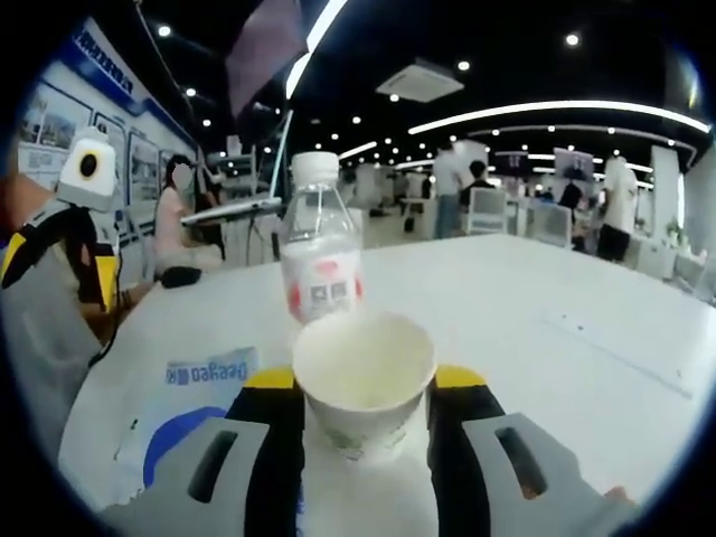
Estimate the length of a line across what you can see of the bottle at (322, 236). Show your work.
Real size ~ 5.4 cm
Edge pixels: (280, 240), (358, 234)
Apparent size = sqrt((358 - 280)**2 + (240 - 234)**2) = 78 px
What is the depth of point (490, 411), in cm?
6.0
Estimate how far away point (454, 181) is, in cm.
300.3
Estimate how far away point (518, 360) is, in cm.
18.3
